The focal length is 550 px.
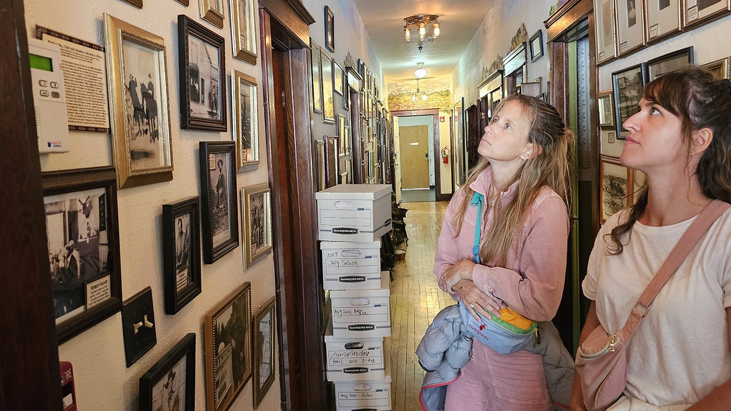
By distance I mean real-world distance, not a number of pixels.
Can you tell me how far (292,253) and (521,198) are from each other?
1577mm

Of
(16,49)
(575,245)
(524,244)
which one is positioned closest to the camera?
(16,49)

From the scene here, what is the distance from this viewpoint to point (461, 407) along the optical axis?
1844 millimetres

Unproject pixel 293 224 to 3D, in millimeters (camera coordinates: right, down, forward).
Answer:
(-399, 105, 3034)

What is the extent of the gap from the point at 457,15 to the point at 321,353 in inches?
207

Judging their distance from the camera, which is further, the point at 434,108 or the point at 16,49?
the point at 434,108

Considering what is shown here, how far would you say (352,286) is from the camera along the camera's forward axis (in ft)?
9.95

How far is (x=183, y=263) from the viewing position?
1349mm

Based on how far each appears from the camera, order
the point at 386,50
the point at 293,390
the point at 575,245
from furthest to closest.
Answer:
the point at 386,50 > the point at 575,245 > the point at 293,390

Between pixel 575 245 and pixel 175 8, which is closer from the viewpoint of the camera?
pixel 175 8

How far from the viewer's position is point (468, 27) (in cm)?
785

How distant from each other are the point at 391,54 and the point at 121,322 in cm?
940

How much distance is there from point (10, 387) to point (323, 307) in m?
2.88

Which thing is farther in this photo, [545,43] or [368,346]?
[545,43]

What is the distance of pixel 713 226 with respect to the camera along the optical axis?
1198 millimetres

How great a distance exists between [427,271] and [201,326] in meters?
5.49

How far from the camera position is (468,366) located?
6.14ft

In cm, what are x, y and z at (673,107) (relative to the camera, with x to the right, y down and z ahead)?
(70, -22, 130)

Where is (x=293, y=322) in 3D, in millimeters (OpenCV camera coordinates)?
(-402, 652, 3054)

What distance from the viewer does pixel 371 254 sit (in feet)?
9.83

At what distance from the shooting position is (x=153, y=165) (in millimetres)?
1186

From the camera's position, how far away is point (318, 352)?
312 centimetres

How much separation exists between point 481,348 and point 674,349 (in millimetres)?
692
